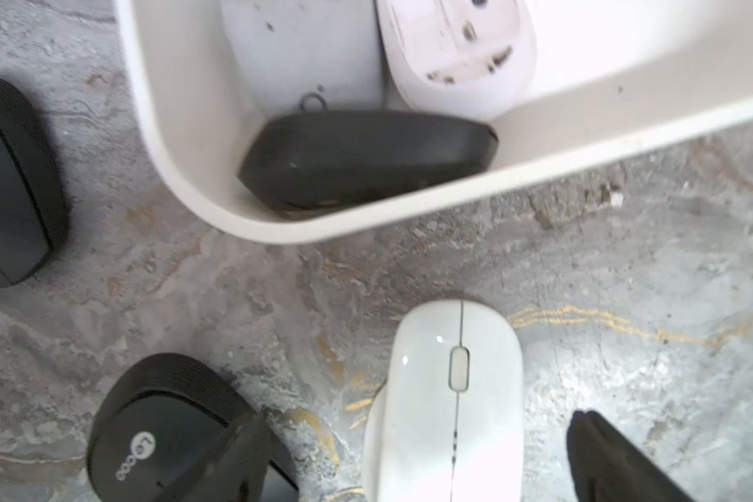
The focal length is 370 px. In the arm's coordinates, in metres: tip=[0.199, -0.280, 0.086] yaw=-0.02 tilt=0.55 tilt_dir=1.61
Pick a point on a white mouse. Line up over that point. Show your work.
White mouse: at (450, 416)
Going straight down, the gripper lands at: (423, 363)
Error right in the picture: about 0.010 m
Error up in the picture: about -0.019 m
Picture right, in the arm's axes = (cos(yaw), sin(yaw)) = (cos(-0.02), sin(-0.02)) = (1.000, -0.020)
Picture up, in the arm's axes = (-sin(yaw), cos(yaw)) = (0.020, 1.000)
Move = error right * picture right + error up * picture up = 0.010 * (1.000, -0.020) + (-0.019) * (0.020, 1.000) = (0.010, -0.019) m
Goal = tip + move = (0.199, -0.280) + (0.010, -0.019) = (0.209, -0.299) m
Length of the move = sqrt(0.010^2 + (-0.019)^2) = 0.021 m
Lined up already (within 0.02 m)? 0.021 >= 0.02, so no
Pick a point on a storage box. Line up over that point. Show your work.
Storage box: at (698, 28)
Going straight down, the gripper lands at: (423, 363)
Error right in the picture: about 0.129 m
Error up in the picture: about 0.138 m
Picture right, in the arm's axes = (cos(yaw), sin(yaw)) = (cos(-0.02), sin(-0.02)) = (1.000, -0.020)
Picture up, in the arm's axes = (-sin(yaw), cos(yaw)) = (0.020, 1.000)
Move = error right * picture right + error up * picture up = 0.129 * (1.000, -0.020) + 0.138 * (0.020, 1.000) = (0.132, 0.135) m
Goal = tip + move = (0.199, -0.280) + (0.132, 0.135) = (0.331, -0.145) m
Length of the move = sqrt(0.132^2 + 0.135^2) = 0.189 m
Lined up already (within 0.02 m)? 0.189 >= 0.02, so no
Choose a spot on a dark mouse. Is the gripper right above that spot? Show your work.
Dark mouse: at (367, 154)
Going straight down, the gripper lands at: (423, 363)
Error right in the picture: about -0.016 m
Error up in the picture: about 0.071 m
Picture right, in the arm's axes = (cos(yaw), sin(yaw)) = (cos(-0.02), sin(-0.02)) = (1.000, -0.020)
Picture up, in the arm's axes = (-sin(yaw), cos(yaw)) = (0.020, 1.000)
Move = error right * picture right + error up * picture up = -0.016 * (1.000, -0.020) + 0.071 * (0.020, 1.000) = (-0.015, 0.071) m
Goal = tip + move = (0.199, -0.280) + (-0.015, 0.071) = (0.184, -0.209) m
Length of the move = sqrt((-0.015)^2 + 0.071^2) = 0.073 m
Lined up (within 0.02 m)? 0.073 >= 0.02, so no
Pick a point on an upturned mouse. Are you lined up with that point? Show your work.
Upturned mouse: at (453, 11)
Going straight down, the gripper lands at: (423, 363)
Error right in the picture: about 0.013 m
Error up in the picture: about 0.130 m
Picture right, in the arm's axes = (cos(yaw), sin(yaw)) = (cos(-0.02), sin(-0.02)) = (1.000, -0.020)
Picture up, in the arm's axes = (-sin(yaw), cos(yaw)) = (0.020, 1.000)
Move = error right * picture right + error up * picture up = 0.013 * (1.000, -0.020) + 0.130 * (0.020, 1.000) = (0.016, 0.130) m
Goal = tip + move = (0.199, -0.280) + (0.016, 0.130) = (0.215, -0.150) m
Length of the move = sqrt(0.016^2 + 0.130^2) = 0.131 m
Lined up (within 0.02 m)? 0.131 >= 0.02, so no
